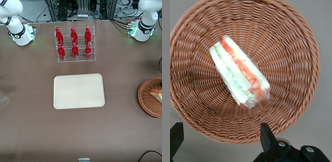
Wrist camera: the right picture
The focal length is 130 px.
To center on the basket near (191, 111), the arm must translate left.
You point straight at the sandwich near (238, 76) after moving 21 mm to the right and 57 mm up.
Along the tool axis, the basket near (191, 111) sits beyond the tool tip by 105 mm.
